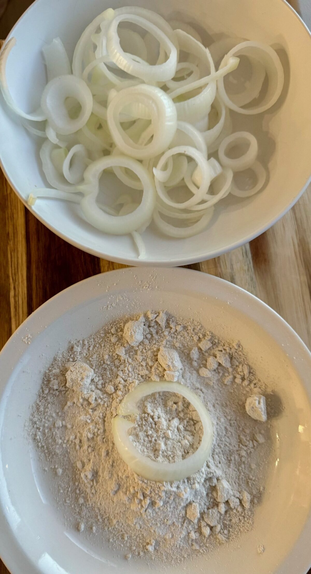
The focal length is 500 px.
narrower than 1 in, the onion slice at pixel (x=145, y=461)? (yes/no)
no
